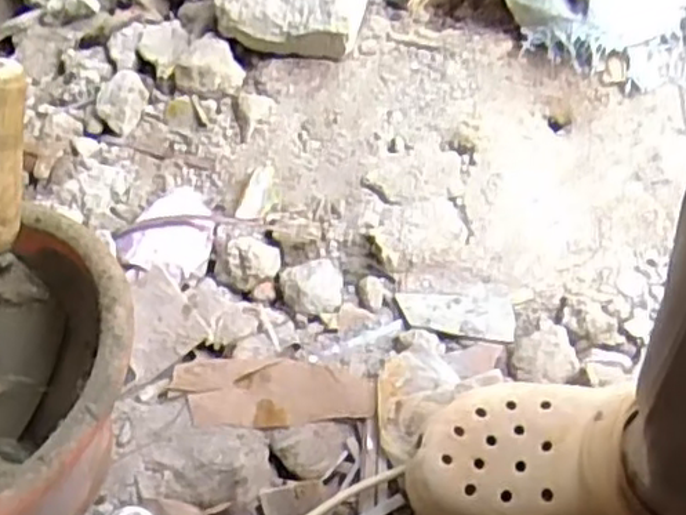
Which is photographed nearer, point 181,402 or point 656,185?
point 181,402

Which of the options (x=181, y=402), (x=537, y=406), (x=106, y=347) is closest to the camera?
(x=106, y=347)

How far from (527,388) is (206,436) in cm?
23.8

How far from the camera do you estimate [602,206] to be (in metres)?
0.75

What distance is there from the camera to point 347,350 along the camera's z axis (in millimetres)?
689

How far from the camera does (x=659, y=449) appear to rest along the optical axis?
0.48 m

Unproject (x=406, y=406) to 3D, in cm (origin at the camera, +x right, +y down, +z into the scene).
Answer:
(4.7, 11.3, 64.4)

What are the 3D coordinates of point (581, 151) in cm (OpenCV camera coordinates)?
(21.4, -9.5, 78.9)

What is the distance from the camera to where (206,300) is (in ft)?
2.33

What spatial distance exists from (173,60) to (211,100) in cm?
6.8

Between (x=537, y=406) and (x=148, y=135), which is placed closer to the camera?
(x=537, y=406)

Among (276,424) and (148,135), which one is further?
(148,135)

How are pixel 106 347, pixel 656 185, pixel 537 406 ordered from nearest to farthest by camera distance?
pixel 106 347, pixel 537 406, pixel 656 185

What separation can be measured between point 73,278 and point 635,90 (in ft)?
1.78

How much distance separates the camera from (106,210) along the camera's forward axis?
2.548 ft

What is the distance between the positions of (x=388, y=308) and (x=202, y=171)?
230mm

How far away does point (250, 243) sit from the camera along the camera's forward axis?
0.72 meters

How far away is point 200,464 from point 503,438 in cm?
22.2

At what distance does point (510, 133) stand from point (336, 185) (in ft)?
0.54

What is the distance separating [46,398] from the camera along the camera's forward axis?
614 mm

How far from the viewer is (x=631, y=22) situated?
807 mm

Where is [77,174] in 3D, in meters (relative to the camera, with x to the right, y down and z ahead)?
(-0.256, -0.080, 0.798)

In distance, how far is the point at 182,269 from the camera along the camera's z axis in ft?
2.35
